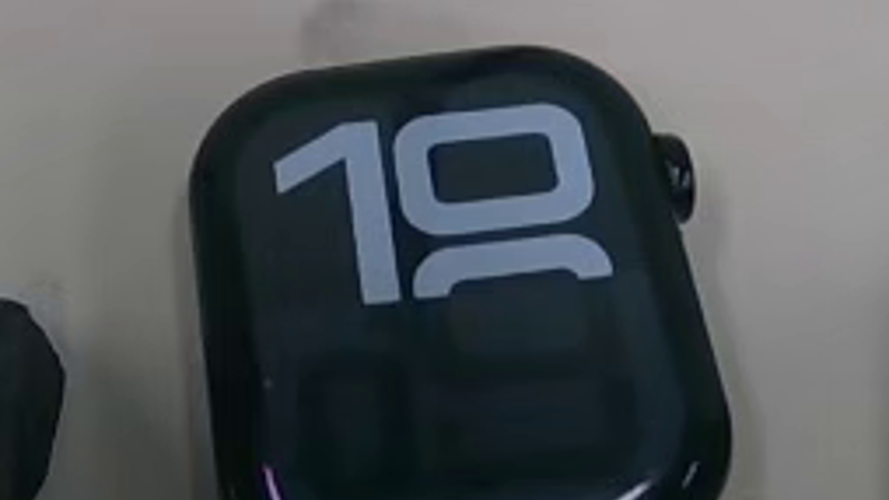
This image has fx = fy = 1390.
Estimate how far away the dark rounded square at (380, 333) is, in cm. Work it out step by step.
Actual size ≈ 3.4 cm
Endpoints: (208, 358), (693, 288)
Size in the image = √((693 - 208)² + (358 - 288)²) = 490 px
Distance from the camera = focal length × actual size / size in the image = 1390 × 3.4 / 490 = 9.6 cm
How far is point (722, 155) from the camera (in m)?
0.112
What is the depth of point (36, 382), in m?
0.099
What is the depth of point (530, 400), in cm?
9.4
